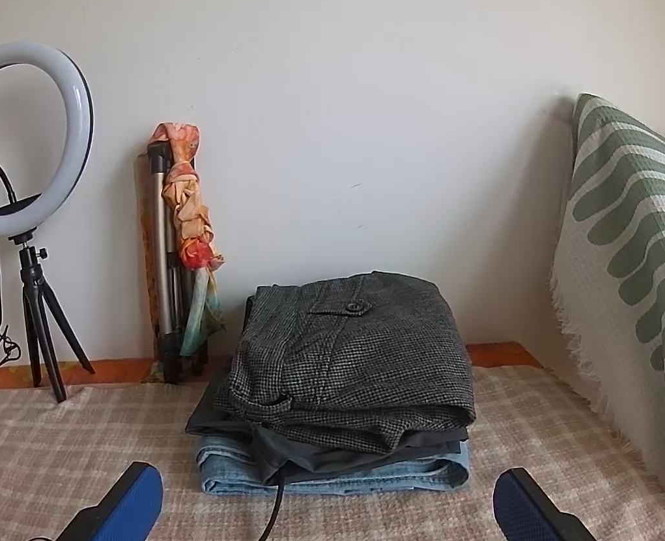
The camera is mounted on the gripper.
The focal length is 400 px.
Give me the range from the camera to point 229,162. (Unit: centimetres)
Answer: 48.3
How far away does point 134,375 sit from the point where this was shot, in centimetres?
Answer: 48.1
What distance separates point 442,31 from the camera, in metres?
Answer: 0.451
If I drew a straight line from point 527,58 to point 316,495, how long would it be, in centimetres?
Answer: 59.0
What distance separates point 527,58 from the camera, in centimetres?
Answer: 46.7
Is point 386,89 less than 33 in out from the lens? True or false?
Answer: true
